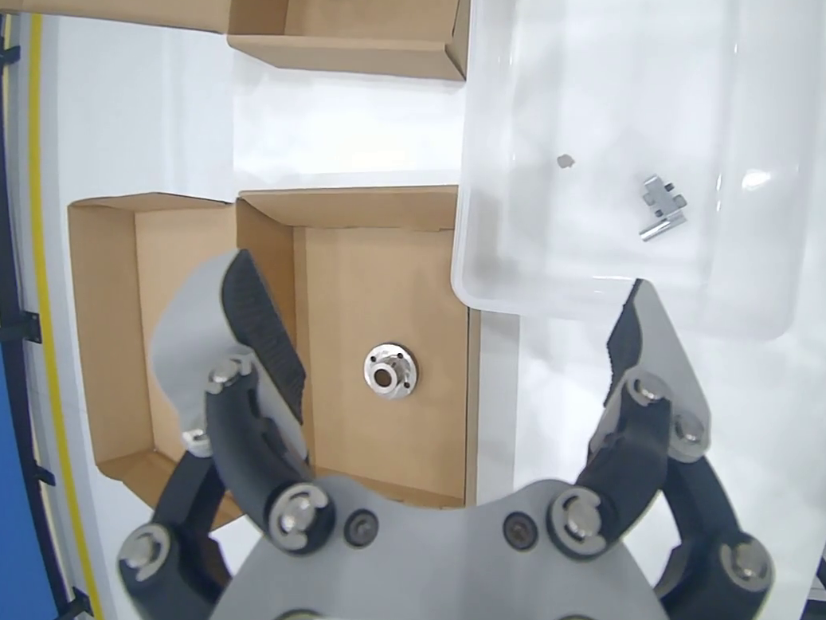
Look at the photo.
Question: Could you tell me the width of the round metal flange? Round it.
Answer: Approx. 5 cm

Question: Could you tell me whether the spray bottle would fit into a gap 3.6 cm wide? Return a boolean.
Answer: Not visible

